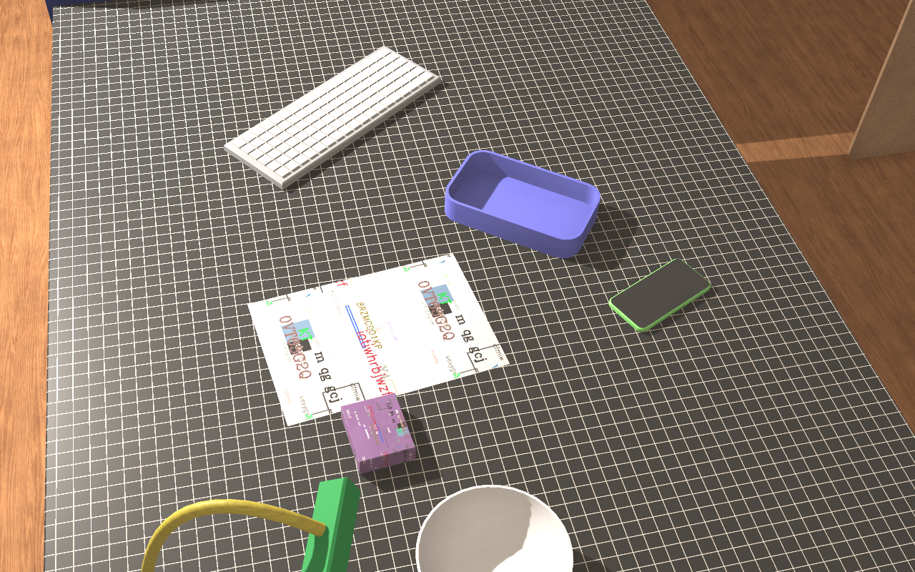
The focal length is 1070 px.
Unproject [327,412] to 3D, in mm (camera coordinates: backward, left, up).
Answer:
(-1335, 162, -158)

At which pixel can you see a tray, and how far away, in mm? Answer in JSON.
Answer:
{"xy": [522, 203], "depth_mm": 1599}

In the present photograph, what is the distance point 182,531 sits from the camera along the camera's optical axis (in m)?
1.22

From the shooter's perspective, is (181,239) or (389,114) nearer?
(181,239)

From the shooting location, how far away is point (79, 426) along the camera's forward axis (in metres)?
1.31

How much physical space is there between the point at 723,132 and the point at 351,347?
0.73 m

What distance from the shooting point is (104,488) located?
125.1 centimetres

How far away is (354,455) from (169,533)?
19.08 inches

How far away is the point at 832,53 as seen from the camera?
2.93m

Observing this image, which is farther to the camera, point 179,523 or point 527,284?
point 527,284

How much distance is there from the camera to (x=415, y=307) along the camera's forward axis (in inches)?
57.35

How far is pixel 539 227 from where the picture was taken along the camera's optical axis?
156.7 cm

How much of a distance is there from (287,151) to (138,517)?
0.63 meters

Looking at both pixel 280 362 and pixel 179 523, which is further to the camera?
pixel 280 362

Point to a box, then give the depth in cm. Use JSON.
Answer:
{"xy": [377, 432], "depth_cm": 128.7}

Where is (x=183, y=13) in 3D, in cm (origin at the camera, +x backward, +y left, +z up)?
(-189.1, 48.3, 48.1)

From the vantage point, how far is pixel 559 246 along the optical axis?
1515mm

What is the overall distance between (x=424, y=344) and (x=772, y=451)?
459 millimetres

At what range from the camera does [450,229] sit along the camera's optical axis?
61.45 inches
